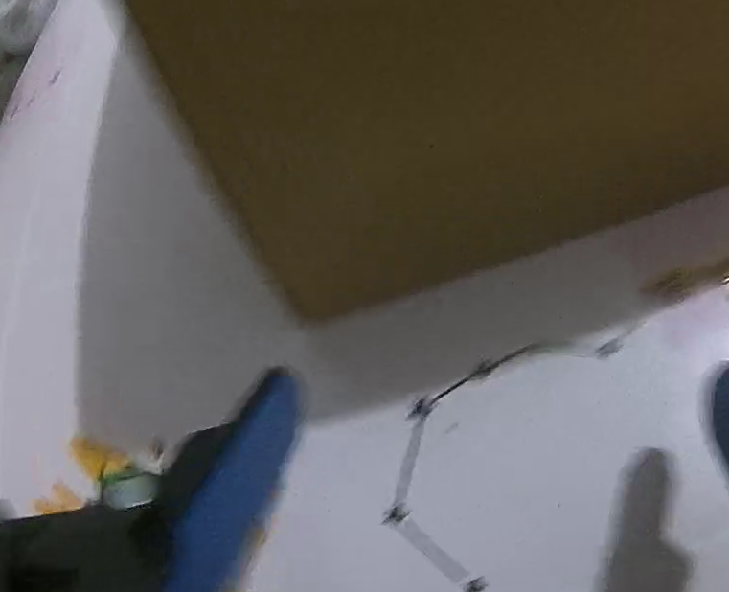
Measured from the camera, the closer of the spot at <681, 581> and the spot at <338, 36> is the spot at <338, 36>.
The distance separating the spot at <394, 204> and the spot at <557, 263> is roughly 5.6 centimeters.
The real-world distance between the spot at <681, 581> and the spot at <637, 379> is approximately 5.2 centimeters.
For the spot at <394, 204> versus the spot at <459, 343>, closer to the camera is the spot at <394, 204>.
The additional distance from the camera to the spot at <557, 263>, beyond the spot at <637, 379>, is 2.0 centimeters.
Along the camera's viewing axis, the spot at <588, 257> is 15.3 centimeters out.
